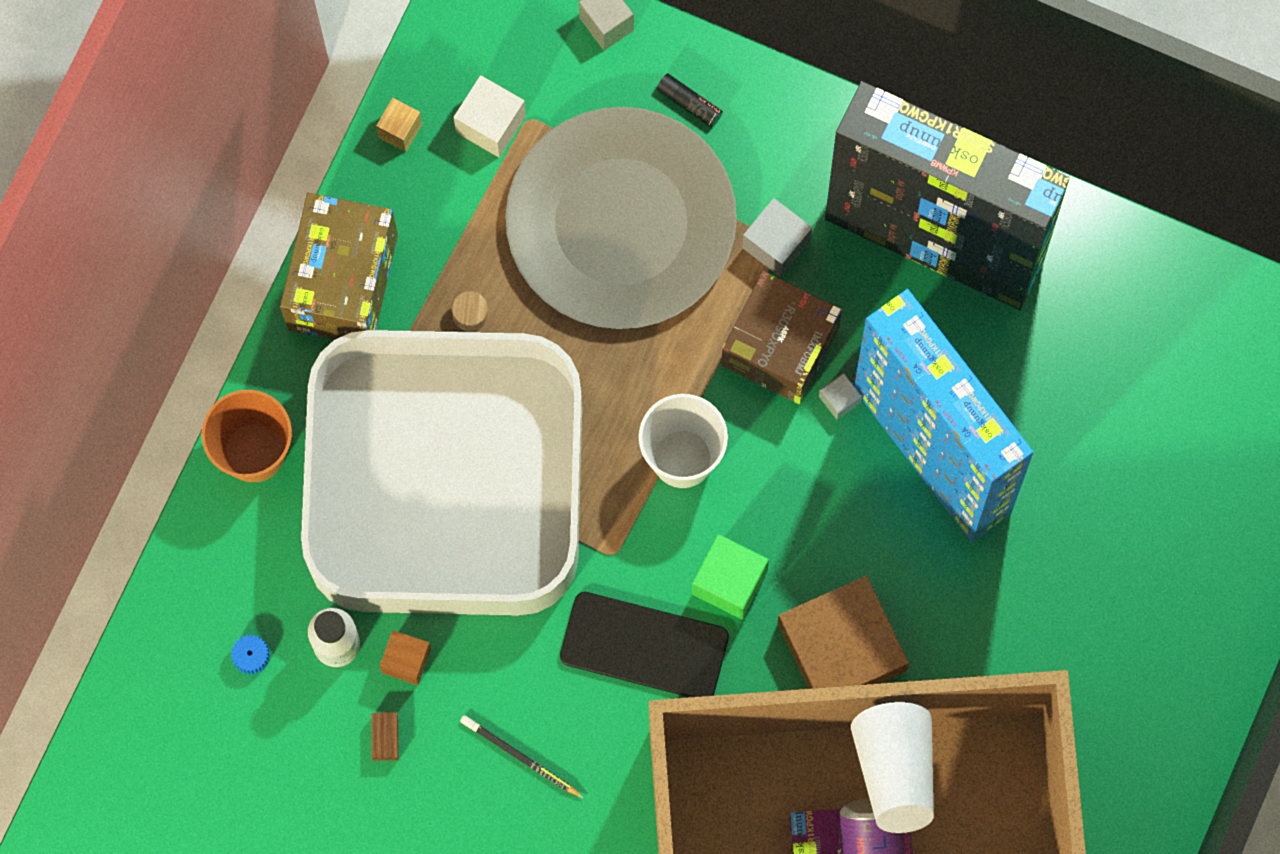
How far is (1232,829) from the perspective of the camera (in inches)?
153.74

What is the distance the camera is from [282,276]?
170.96 inches

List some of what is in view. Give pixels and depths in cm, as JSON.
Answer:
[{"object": "block", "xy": [730, 576], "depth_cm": 420.9}]

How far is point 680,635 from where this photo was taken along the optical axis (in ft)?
13.925

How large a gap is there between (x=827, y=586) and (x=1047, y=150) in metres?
0.667

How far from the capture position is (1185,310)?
4.328 metres

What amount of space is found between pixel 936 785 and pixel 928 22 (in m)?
0.810

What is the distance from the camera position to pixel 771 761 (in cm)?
422.0

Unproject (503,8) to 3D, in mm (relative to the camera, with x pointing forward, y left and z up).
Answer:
(4408, 141, 432)

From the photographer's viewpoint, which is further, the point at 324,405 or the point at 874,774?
the point at 324,405

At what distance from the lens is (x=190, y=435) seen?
5.105m

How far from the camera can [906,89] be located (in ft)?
15.365

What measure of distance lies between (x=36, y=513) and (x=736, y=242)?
903 millimetres

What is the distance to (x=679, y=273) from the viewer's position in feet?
14.200

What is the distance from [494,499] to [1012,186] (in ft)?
2.057

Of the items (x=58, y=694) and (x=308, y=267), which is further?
(x=58, y=694)

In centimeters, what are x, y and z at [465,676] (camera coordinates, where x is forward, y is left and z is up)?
(424.5, 17.3, -24.8)
